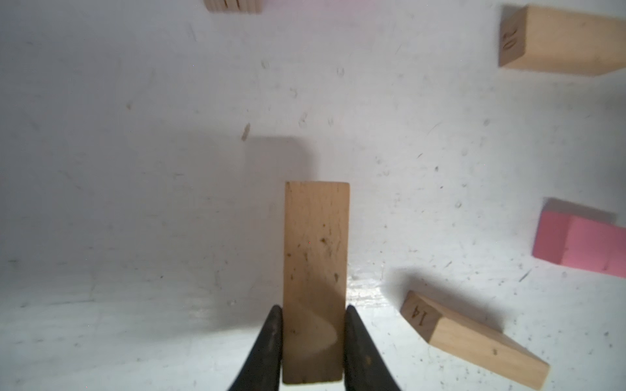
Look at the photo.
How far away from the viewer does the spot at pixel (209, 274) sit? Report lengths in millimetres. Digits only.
109
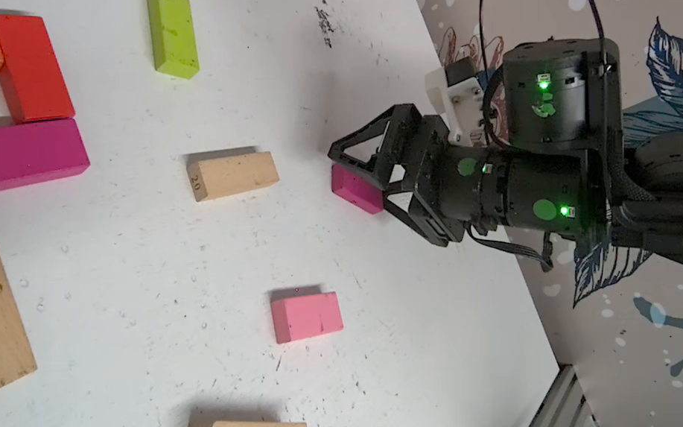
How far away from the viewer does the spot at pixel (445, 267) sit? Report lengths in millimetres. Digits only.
600
